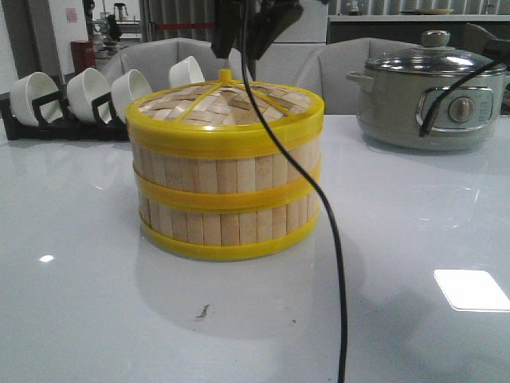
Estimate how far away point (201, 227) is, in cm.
38.9
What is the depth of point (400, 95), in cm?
66.1
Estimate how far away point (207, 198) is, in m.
0.371
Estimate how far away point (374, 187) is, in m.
0.571
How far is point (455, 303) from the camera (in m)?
0.346
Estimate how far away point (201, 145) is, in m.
0.349
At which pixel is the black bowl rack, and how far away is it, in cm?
(55, 119), 85.3 cm
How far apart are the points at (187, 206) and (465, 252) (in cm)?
29.6
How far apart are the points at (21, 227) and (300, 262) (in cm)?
33.6
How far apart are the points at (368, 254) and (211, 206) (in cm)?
17.5
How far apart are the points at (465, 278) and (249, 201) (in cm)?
22.1
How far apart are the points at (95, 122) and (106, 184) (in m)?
0.248
